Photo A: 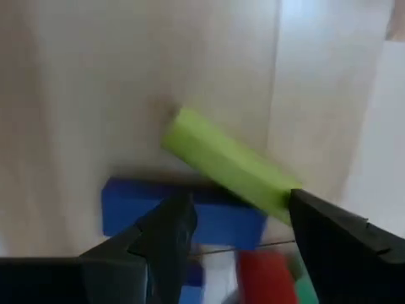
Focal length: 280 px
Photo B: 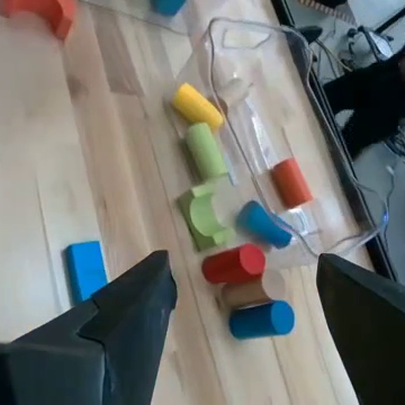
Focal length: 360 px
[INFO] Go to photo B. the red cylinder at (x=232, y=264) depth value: 33 centimetres.
